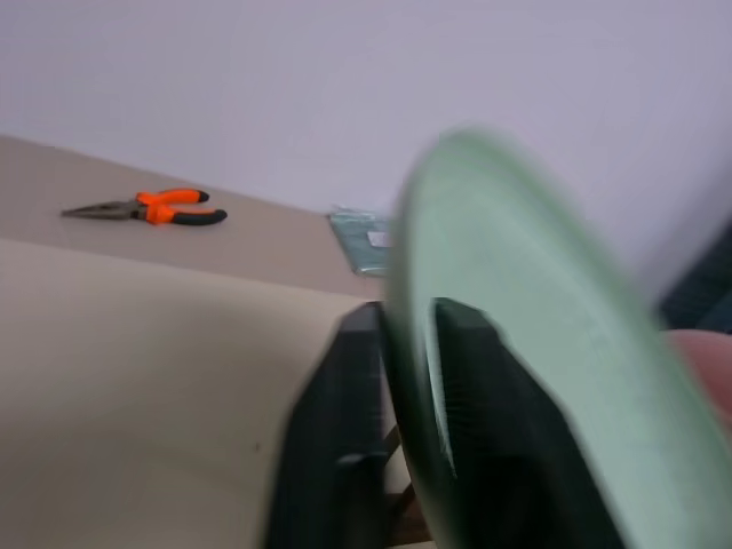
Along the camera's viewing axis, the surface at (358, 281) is 51.9 cm out.
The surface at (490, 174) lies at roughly 18.5 cm from the camera.
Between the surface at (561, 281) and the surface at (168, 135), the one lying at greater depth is the surface at (168, 135).
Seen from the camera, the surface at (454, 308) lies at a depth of 8.6 cm.
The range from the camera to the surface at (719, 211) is 91.2 cm.
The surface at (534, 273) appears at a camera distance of 20.0 cm.
